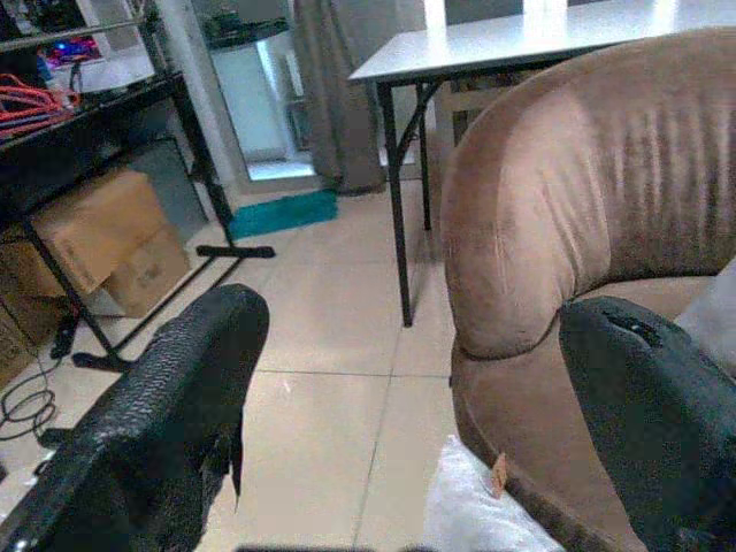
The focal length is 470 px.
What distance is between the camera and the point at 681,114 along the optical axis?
27.61 inches

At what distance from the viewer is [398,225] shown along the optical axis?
3.659 ft

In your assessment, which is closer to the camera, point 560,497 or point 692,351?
point 692,351

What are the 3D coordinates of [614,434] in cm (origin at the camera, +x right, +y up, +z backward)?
(4.2, -2.8, -8.2)

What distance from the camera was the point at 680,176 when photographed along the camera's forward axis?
71.1cm

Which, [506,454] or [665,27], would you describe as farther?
[665,27]

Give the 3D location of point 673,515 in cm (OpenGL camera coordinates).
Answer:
(4.4, -3.5, -6.8)

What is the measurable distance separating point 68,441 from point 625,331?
84mm

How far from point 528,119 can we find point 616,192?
0.181 metres

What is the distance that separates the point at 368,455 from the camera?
0.985 meters

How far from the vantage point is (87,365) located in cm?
133.4

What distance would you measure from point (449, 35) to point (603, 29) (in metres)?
0.401

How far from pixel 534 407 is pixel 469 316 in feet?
0.463

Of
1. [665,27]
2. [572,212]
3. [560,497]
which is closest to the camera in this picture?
[560,497]

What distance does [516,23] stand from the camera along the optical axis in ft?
3.925

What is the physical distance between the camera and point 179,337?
0.238 feet

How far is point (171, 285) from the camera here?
5.303ft

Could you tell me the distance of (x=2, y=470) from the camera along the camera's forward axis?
108.9cm

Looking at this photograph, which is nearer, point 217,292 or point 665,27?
point 217,292

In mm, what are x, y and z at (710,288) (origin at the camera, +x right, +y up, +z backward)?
(408, -16, -571)

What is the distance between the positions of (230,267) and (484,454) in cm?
124.2

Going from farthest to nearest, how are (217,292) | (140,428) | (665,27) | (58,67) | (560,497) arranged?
1. (58,67)
2. (665,27)
3. (560,497)
4. (217,292)
5. (140,428)

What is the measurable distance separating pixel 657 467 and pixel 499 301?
56.6cm
